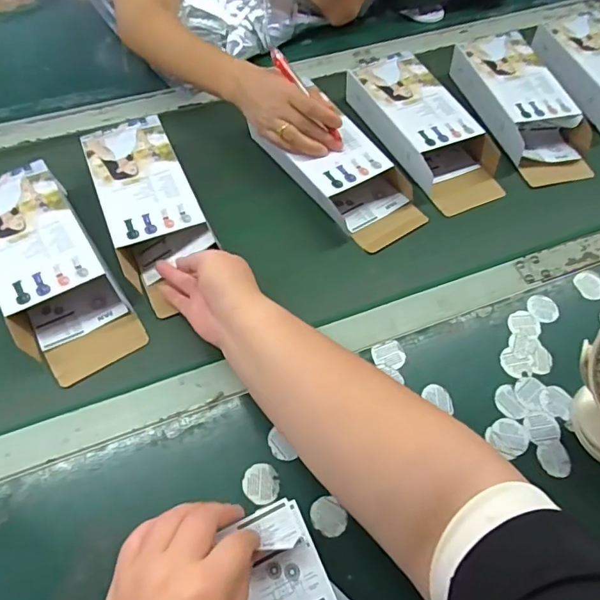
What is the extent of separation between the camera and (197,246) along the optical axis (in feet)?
1.72

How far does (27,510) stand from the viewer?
0.41 metres

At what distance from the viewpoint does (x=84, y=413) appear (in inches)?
17.89

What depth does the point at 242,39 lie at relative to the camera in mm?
700

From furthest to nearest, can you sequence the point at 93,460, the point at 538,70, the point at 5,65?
1. the point at 5,65
2. the point at 538,70
3. the point at 93,460

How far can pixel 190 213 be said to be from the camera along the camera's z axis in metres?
0.53

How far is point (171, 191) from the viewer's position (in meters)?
0.54

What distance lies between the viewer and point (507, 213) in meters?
0.59

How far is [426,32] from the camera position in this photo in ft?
2.48

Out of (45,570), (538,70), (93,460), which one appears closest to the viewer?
(45,570)

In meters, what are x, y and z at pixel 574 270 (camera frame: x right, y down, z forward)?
(0.303, -0.033, 0.540)

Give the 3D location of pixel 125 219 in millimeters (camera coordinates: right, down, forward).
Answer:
(-184, -85, 516)

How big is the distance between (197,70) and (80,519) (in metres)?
0.51

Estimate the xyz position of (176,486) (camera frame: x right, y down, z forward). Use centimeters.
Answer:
(-10.6, 16.1, 42.2)

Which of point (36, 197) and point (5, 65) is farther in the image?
point (5, 65)

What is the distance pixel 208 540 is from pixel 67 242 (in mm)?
337

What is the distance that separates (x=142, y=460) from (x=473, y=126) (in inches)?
20.45

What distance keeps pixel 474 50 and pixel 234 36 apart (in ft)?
1.09

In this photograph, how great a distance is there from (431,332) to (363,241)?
0.14 metres

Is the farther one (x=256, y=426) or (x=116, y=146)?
(x=116, y=146)

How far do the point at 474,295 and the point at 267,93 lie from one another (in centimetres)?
32.7

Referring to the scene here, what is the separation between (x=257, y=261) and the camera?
1.858ft
